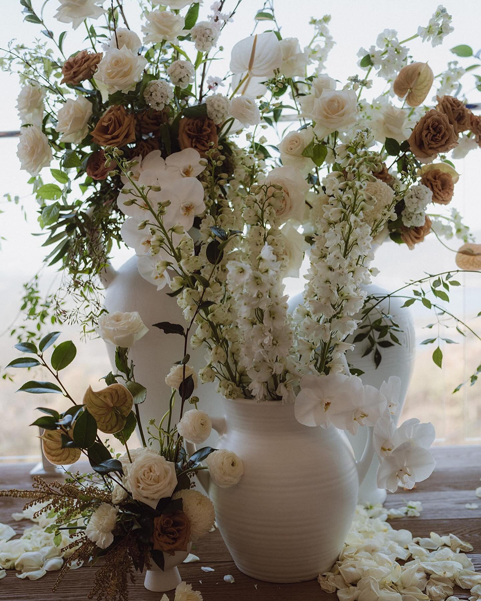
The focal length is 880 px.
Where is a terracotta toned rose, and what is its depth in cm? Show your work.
Position in the image: (432, 135)
Endpoints: (414, 155), (448, 119)
Apparent span = √((448 − 414)² + (155 − 119)²) = 50 px
Real span ≈ 7.7 cm
Depth = focal length × real span / apparent span = 880 × 7.7 / 50 = 135.5 cm
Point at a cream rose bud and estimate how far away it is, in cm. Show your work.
Position in the image: (151, 477)
Endpoints: (147, 504), (155, 451)
Apparent span = √((155 − 147)² + (504 − 451)²) = 54 px
Real span ≈ 7.5 cm
Depth = focal length × real span / apparent span = 880 × 7.5 / 54 = 122.2 cm
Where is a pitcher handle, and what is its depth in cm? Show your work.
Position in the image: (193, 448)
Endpoints: (201, 485), (216, 417)
Apparent span = √((216 − 201)² + (485 − 417)²) = 70 px
Real span ≈ 10.7 cm
Depth = focal length × real span / apparent span = 880 × 10.7 / 70 = 134.5 cm
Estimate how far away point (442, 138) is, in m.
1.362
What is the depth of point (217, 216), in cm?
132.0
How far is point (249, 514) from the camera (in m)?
1.273
